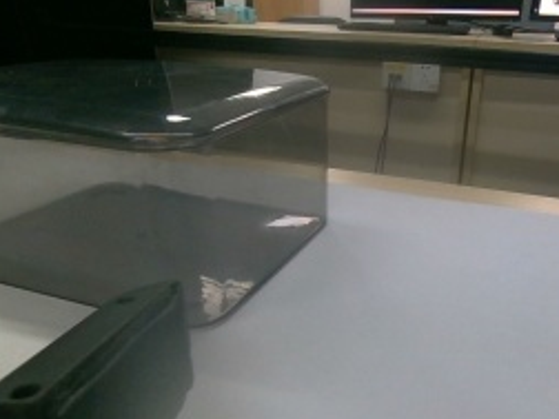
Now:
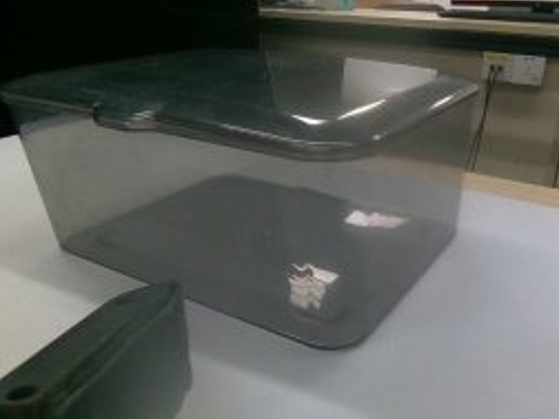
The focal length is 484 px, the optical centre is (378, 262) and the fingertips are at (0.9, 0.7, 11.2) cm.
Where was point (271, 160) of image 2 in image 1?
[112, 155]
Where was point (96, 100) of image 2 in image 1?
out of view
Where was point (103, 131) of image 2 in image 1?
out of view
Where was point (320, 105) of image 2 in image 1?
[164, 102]
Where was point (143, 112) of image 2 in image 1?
out of view
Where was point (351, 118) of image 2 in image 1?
[193, 112]
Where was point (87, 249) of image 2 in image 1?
out of view
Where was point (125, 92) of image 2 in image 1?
out of view
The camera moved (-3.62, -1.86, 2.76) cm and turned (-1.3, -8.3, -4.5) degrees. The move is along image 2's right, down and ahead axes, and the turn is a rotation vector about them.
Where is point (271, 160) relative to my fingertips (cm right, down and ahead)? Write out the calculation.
Match in image 1: (112, 155)
Lens distortion: small
With the camera's turn undone = (112, 155) rotated by (1.3, 8.3, 4.5) degrees = (205, 134)
Parallax in x = 205 - 271 = -66 px
Pixels from centre = 205 - 378 = -173 px
Depth = (focal length * move right - pixels from centre * move ahead) / parallax = (484 * (-3.62) - (-173) * 2.76) / (-66) = (-1752.08 - (-477.48)) / (-66) = -1274.6 / (-66) = 19.3 cm
Right of the camera = (x - centre x) * depth / focal length = (271 - 378) * 19.3 / 484 = -4.3 cm
Down from the camera = (y - centre y) * depth / focal length = (160 - 262) * 19.3 / 484 = -4.1 cm
Offset = (right, down, depth) - fingertips = (-4.3, -4.1, 19.3) - (0.9, 0.7, 11.2) = (-5.2, -4.8, 8.1) cm
Between the fingers? no
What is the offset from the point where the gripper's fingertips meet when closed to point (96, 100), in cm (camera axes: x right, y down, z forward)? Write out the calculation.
Match in image 1: out of view, so can't triangulate
Depth ≈ 22.8 cm
Right of the camera = (x - centre x) * depth / focal length = (96 - 378) * 22.8 / 484 = -13.3 cm
Down from the camera = (y - centre y) * depth / focal length = (100 - 262) * 22.8 / 484 = -7.6 cm
Offset = (right, down, depth) - fingertips = (-13.3, -7.6, 22.8) - (0.9, 0.7, 11.2) = (-14.2, -8.3, 11.6) cm
Between the fingers? no
